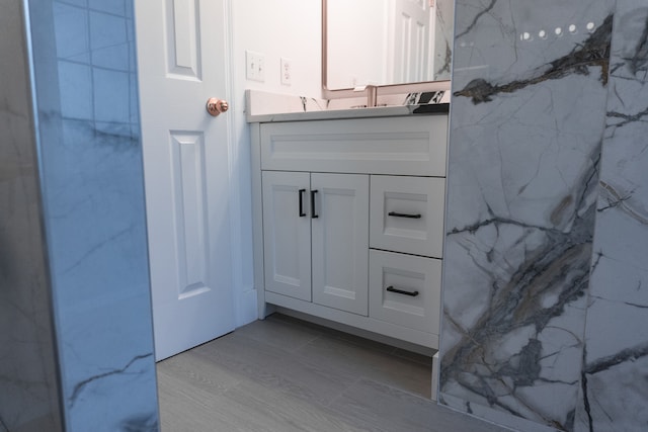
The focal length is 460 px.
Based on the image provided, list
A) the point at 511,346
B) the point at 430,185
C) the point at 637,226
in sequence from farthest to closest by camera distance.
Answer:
the point at 430,185, the point at 511,346, the point at 637,226

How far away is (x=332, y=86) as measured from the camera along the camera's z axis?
88.7 inches

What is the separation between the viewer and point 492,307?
3.97 feet

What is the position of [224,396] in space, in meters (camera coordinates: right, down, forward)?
(-0.31, 0.56, 1.41)

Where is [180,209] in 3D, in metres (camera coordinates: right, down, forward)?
(-0.52, -0.02, 1.65)

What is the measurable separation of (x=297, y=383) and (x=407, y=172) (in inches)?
30.7

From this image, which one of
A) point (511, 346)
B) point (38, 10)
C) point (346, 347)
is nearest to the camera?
point (38, 10)

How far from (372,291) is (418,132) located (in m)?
0.59

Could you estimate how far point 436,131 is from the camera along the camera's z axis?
143 cm

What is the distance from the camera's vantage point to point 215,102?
170cm

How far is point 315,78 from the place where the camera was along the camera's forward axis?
2.22 m

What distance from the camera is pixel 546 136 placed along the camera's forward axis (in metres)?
1.08

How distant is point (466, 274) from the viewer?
1243mm

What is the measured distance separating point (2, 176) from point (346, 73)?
69.4 inches

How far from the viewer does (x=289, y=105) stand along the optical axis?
2.05 meters

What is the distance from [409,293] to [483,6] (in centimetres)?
89

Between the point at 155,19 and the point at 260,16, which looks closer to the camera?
the point at 155,19

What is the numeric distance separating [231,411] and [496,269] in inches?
33.5

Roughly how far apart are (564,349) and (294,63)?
1.59 m

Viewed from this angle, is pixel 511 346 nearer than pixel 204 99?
Yes

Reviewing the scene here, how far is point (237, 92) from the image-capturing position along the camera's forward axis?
181 centimetres

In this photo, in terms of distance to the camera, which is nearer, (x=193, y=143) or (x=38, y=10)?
(x=38, y=10)

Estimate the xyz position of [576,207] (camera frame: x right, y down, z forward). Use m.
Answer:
(0.59, -0.02, 1.07)
